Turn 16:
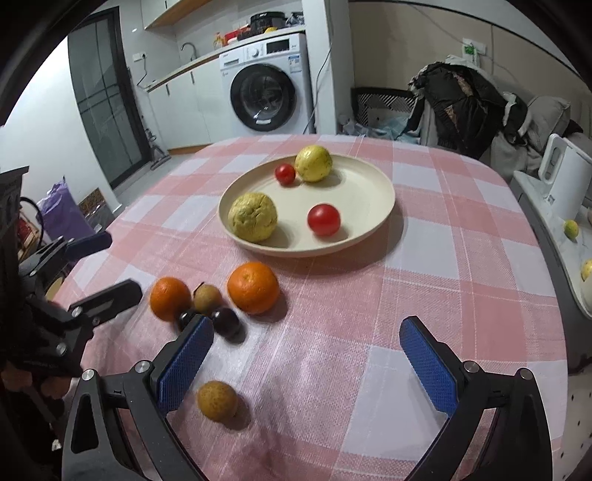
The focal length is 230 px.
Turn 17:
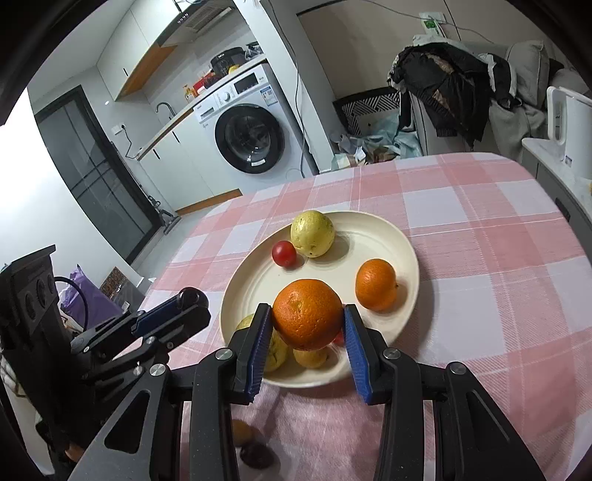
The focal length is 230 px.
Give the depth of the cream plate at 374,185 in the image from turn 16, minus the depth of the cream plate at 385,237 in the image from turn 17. 3.8 centimetres
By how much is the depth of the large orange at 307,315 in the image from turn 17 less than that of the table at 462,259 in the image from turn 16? 7.4 centimetres
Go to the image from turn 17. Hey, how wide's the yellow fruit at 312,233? 4.7 centimetres
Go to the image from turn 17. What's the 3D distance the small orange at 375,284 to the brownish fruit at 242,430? 15.1 centimetres
